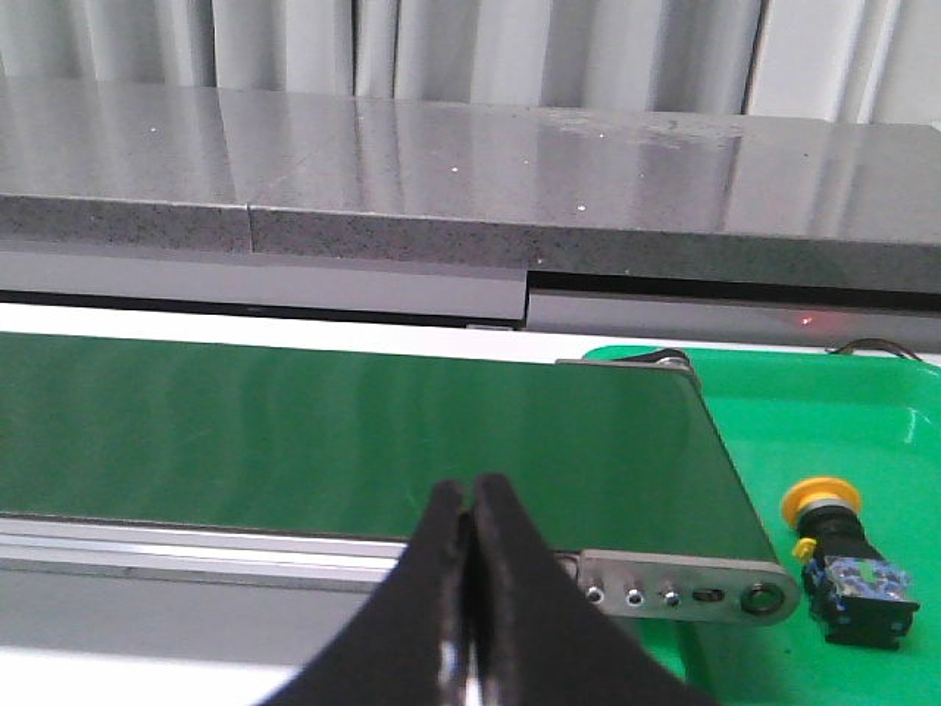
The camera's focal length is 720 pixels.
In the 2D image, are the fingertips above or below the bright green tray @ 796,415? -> In the 2D image, the fingertips are below the bright green tray @ 796,415.
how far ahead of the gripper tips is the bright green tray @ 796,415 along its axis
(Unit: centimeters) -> 34.1 cm or so.
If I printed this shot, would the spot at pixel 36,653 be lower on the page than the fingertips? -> Yes.
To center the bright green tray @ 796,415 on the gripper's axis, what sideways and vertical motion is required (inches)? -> The gripper should go 8.5 in right and 5.9 in down.
